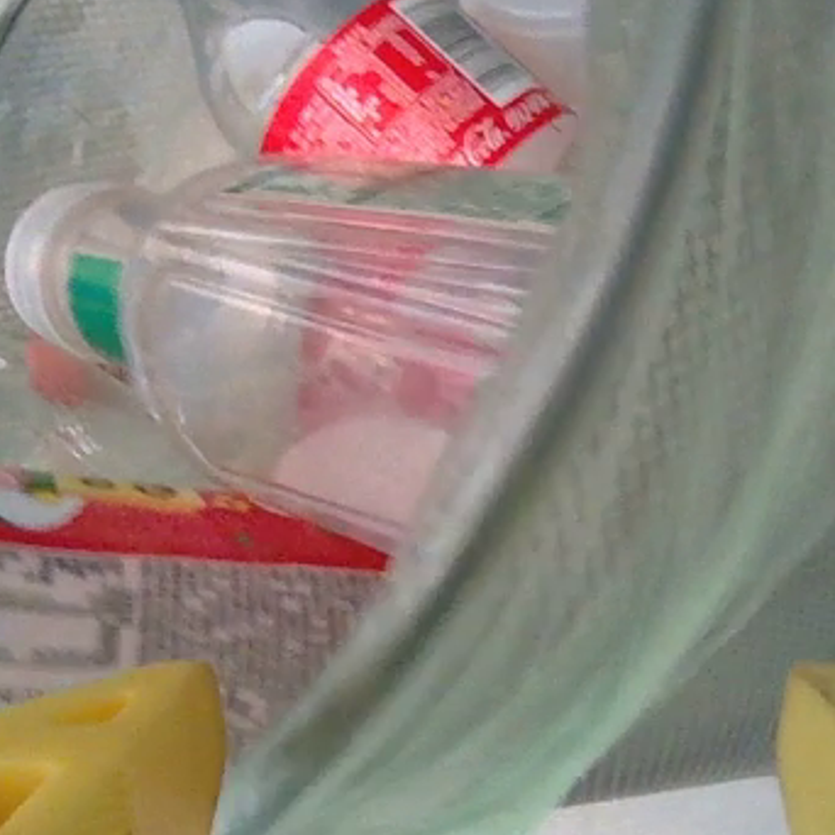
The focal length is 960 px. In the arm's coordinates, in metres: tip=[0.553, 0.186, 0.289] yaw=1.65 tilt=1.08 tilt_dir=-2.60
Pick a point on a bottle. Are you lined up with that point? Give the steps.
Bottle: at (333, 50)
Spot straight below the gripper: (585, 720)
Gap right in the picture ≈ -0.051 m
Gap up in the picture ≈ 0.123 m
Picture right, in the arm's axes = (cos(yaw), sin(yaw)) = (cos(1.65), sin(1.65)) = (-0.079, 0.997)
Picture up, in the arm's axes = (-sin(yaw), cos(yaw)) = (-0.997, -0.079)
Move = gap right × picture right + gap up × picture up = -0.051 × (-0.079, 0.997) + 0.123 × (-0.997, -0.079) = (-0.119, -0.061) m
Goal = tip + move = (0.553, 0.186) + (-0.119, -0.061) = (0.434, 0.125) m
Distance to move = √((-0.119)² + (-0.061)²) = 0.134 m
Lined up (within 0.02 m)? 0.134 ≥ 0.02, so no
